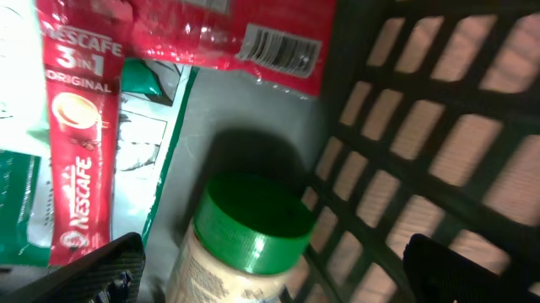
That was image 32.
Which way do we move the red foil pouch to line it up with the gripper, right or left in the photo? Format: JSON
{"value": "right"}
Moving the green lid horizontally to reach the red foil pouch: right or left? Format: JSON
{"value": "left"}
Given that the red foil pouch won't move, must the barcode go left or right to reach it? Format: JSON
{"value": "left"}
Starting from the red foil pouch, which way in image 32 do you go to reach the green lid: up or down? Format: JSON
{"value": "down"}
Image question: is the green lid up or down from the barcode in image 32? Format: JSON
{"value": "down"}
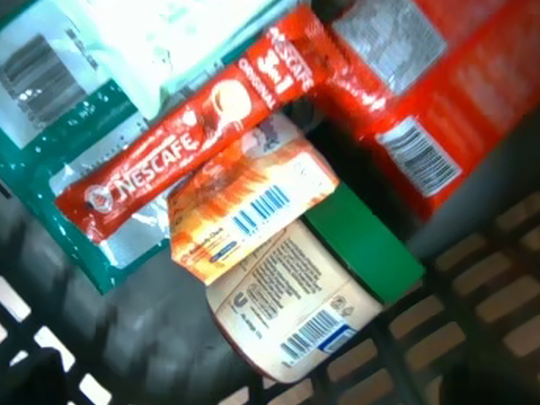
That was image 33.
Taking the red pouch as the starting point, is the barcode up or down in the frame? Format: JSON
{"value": "down"}
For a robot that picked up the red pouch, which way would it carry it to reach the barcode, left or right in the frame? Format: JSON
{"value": "right"}
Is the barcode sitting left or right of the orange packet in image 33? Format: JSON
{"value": "right"}
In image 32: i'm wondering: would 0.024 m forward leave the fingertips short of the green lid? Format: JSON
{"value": true}
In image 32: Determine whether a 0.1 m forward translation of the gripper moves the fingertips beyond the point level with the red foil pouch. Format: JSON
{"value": true}
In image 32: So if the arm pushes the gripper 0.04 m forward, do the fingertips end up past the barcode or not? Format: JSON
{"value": false}
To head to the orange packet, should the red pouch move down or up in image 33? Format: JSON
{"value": "down"}
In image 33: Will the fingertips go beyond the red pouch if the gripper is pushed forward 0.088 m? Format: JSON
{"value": false}
